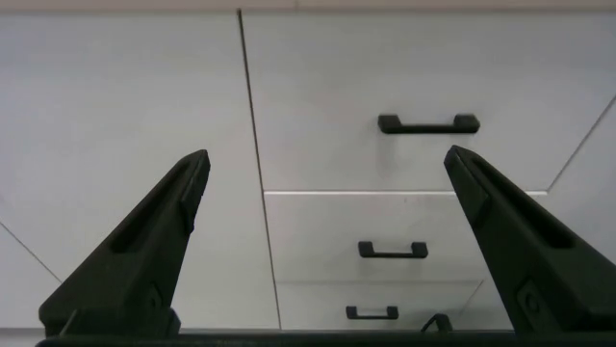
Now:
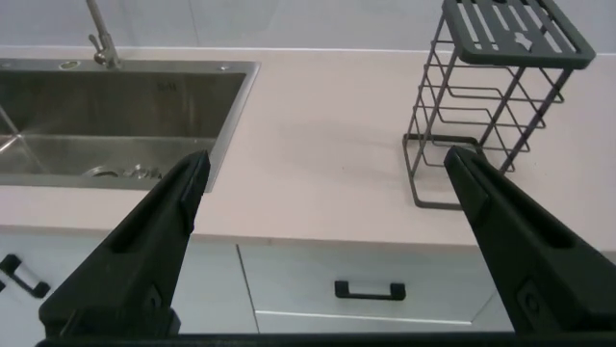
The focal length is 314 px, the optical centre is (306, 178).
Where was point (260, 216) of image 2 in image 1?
out of view
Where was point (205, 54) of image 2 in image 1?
out of view
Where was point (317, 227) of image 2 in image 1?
out of view
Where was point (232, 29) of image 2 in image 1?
out of view
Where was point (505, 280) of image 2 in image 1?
on the gripper
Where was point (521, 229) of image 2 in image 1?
on the gripper
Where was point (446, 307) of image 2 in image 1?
[524, 153]
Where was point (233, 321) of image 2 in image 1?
[231, 209]
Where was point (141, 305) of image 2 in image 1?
on the gripper
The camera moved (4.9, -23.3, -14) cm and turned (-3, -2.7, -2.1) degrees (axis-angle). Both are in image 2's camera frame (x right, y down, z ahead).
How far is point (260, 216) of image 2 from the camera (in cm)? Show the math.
In image 1: out of view, so can't triangulate
Estimated depth ≈ 36.6 cm
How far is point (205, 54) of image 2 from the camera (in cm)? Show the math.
In image 1: out of view, so can't triangulate
Estimated depth ≈ 73.0 cm
